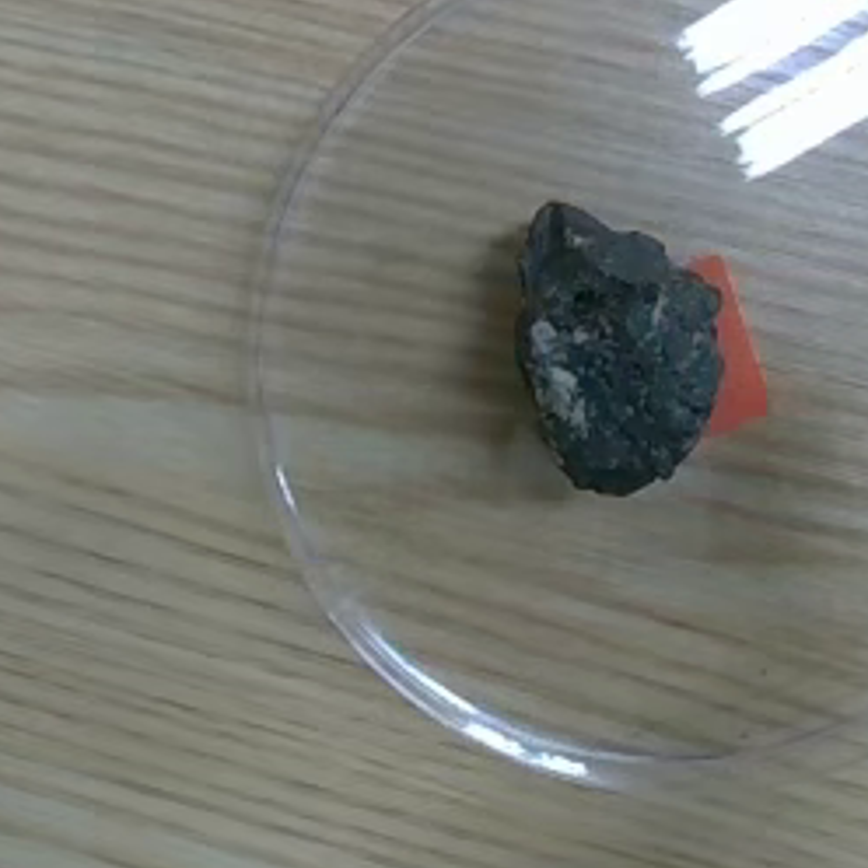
Prompt: Do you know how wide the rough dark grey mineral is, in centimeters?
Response: ~2.0cm

